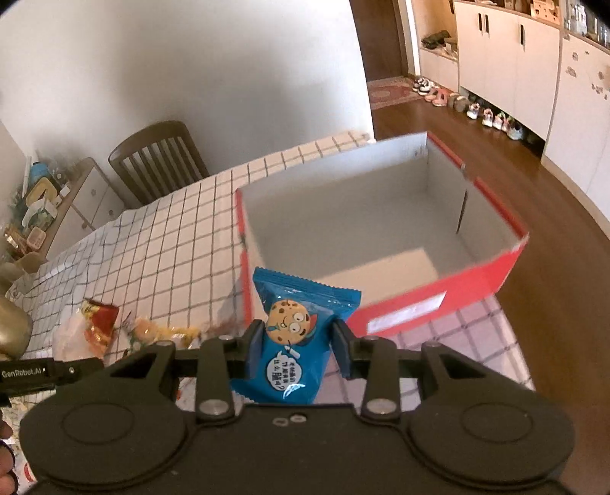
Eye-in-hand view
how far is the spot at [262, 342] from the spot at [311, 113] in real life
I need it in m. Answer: Somewhere around 1.233 meters.
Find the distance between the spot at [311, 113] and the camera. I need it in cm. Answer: Roughly 114.6 centimeters from the viewpoint.
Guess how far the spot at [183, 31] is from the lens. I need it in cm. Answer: Depth: 73.5 centimeters.
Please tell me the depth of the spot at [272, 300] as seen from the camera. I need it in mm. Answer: It's 147 millimeters away.
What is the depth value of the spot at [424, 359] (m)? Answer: 0.081 meters from the camera.
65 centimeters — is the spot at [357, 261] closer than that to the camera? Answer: yes
